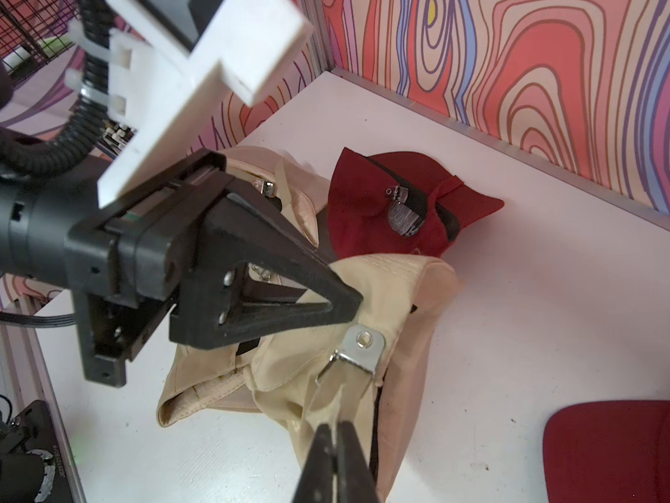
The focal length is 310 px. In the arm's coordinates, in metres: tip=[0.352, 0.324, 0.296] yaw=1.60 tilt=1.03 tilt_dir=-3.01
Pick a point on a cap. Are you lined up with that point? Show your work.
Cap: pixel (401, 207)
Spot straight below the gripper: (385, 463)
Gap right in the picture ≈ 0.045 m
Gap up in the picture ≈ 0.288 m
Picture right, in the arm's axes = (cos(yaw), sin(yaw)) = (cos(1.60), sin(1.60)) = (-0.029, 1.000)
Picture up, in the arm's axes = (-sin(yaw), cos(yaw)) = (-1.000, -0.029)
Move = gap right · picture right + gap up · picture up = 0.045 · (-0.029, 1.000) + 0.288 · (-1.000, -0.029) = (-0.289, 0.037) m
Target = tip + move = (0.352, 0.324) + (-0.289, 0.037) = (0.063, 0.361) m
Length of the move = √((-0.289)² + 0.037²) = 0.291 m
Lined up (within 0.02 m)? 0.291 ≥ 0.02, so no
